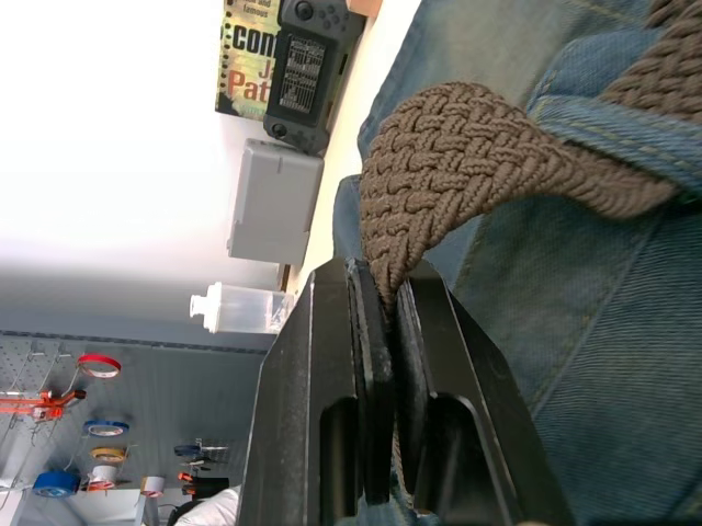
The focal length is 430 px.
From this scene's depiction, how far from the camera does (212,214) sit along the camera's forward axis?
81.7 cm

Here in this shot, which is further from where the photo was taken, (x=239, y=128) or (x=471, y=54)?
(x=239, y=128)

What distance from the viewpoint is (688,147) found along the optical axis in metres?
0.082

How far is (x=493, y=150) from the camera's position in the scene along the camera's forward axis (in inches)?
2.86

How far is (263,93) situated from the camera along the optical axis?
0.610 metres

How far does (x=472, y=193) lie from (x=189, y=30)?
2.153 ft

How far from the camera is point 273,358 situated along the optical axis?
0.215 feet

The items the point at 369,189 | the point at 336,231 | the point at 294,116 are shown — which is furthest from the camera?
the point at 294,116

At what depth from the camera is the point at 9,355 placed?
0.828 metres

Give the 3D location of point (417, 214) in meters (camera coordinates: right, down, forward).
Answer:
(0.011, -0.007, 0.072)

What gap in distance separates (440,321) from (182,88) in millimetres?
696

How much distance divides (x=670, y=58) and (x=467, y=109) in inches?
2.10

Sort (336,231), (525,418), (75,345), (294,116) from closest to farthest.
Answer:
1. (525,418)
2. (336,231)
3. (294,116)
4. (75,345)

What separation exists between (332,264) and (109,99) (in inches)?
28.23

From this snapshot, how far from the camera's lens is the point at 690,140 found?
8.2 centimetres

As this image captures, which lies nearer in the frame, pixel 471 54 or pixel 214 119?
pixel 471 54

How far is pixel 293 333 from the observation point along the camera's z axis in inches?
2.62

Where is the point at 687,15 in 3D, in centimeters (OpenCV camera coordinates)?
(7.5, -5.3, 9.3)

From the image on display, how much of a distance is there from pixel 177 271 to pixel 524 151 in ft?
2.974

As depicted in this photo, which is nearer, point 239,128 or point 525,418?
point 525,418

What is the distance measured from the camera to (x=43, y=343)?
0.821 m

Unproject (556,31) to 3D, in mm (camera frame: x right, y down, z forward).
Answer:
(93, -99, 188)

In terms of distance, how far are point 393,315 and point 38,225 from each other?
36.18 inches
